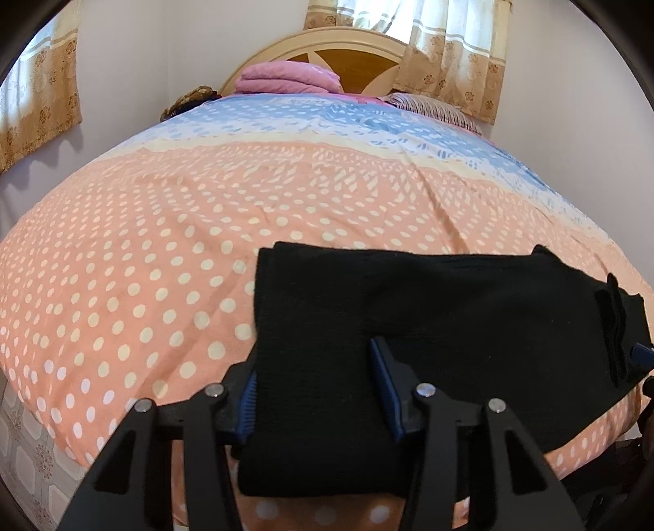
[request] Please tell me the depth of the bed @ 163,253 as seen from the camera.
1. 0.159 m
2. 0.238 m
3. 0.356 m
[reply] 1
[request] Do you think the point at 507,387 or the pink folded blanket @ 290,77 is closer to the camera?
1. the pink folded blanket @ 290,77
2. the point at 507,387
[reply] 2
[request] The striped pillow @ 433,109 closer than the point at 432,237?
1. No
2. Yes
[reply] 1
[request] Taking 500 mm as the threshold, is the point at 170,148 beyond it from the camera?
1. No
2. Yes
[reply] 1
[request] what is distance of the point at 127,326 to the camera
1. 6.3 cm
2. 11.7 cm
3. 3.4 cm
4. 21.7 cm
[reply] 2
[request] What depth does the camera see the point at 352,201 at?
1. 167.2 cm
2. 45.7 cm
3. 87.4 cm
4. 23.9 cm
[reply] 4
